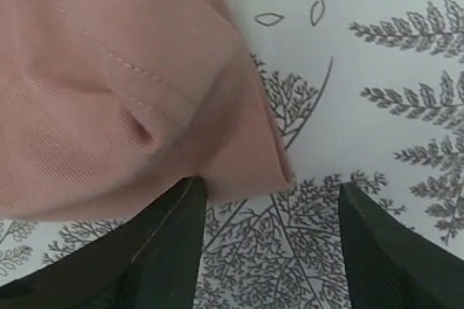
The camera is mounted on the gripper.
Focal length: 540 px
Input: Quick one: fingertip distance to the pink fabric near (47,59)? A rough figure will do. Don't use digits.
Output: Seven centimetres
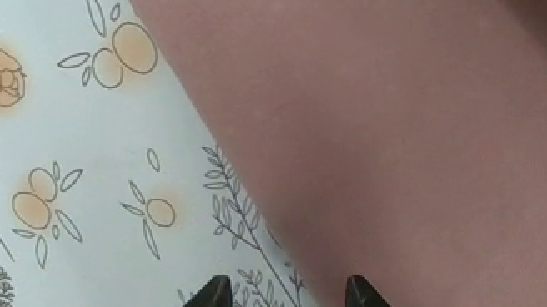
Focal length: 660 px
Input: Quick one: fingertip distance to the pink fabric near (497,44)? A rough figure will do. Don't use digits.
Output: Seven centimetres
